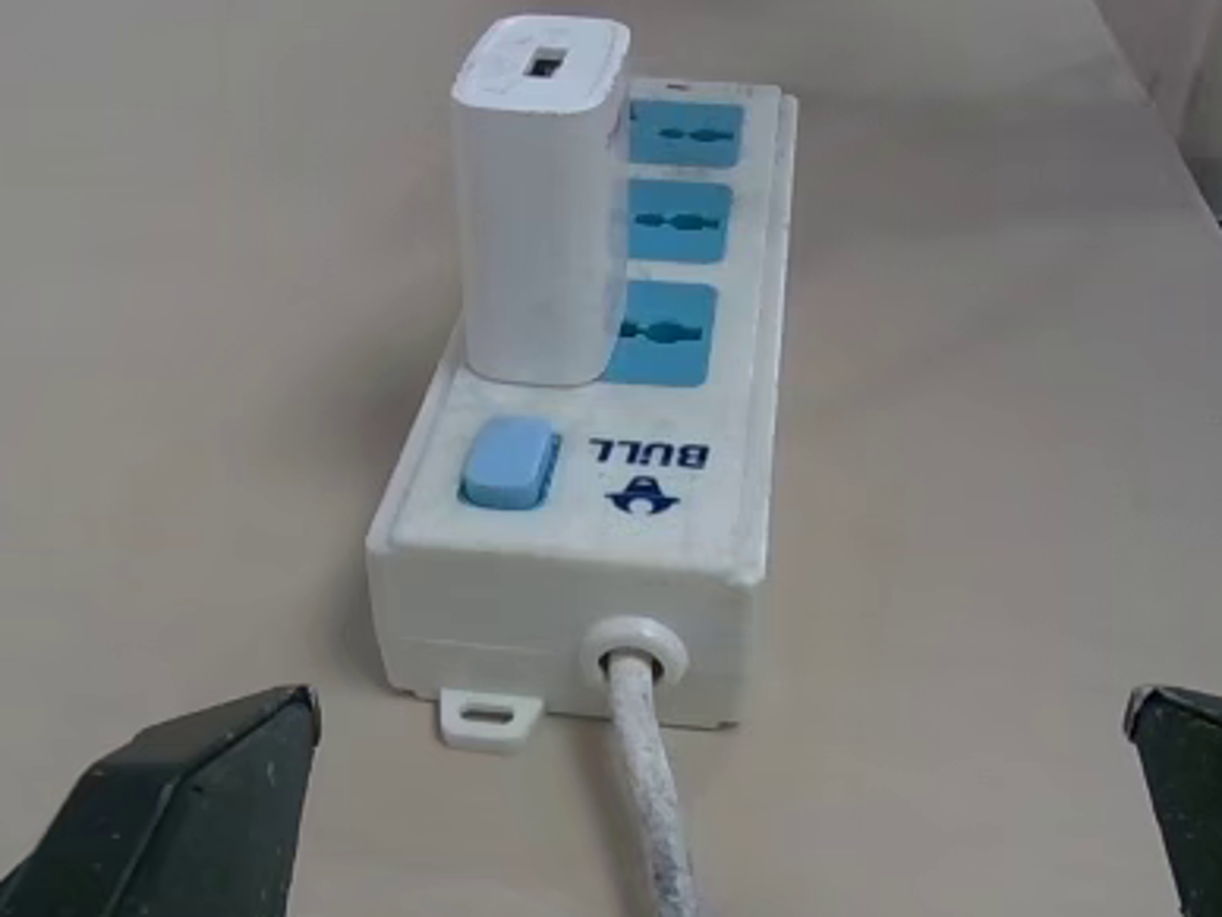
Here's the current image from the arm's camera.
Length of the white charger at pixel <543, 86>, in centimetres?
I'd put the white charger at pixel <543, 86> at 5.3 centimetres.
